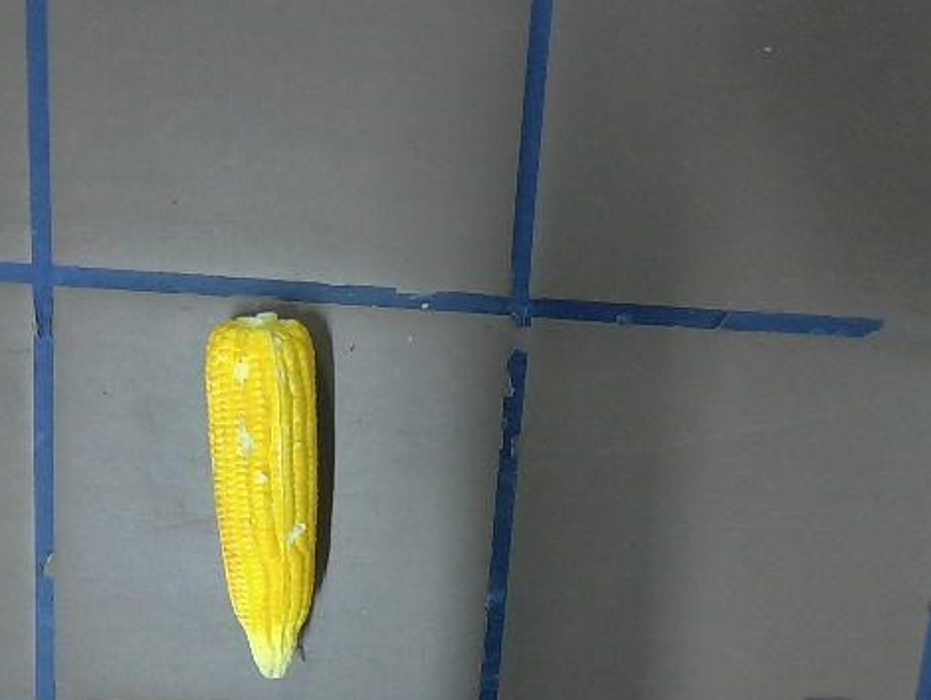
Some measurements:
Do you know how wide the corn is?

The breadth of the corn is about 4.7 cm.

Whats the length of the corn

The true length of the corn, not its pixel size, is 18.2 cm.

Quick one: depth of the corn?

The distance between the camera and the corn comes out to 41.8 cm.

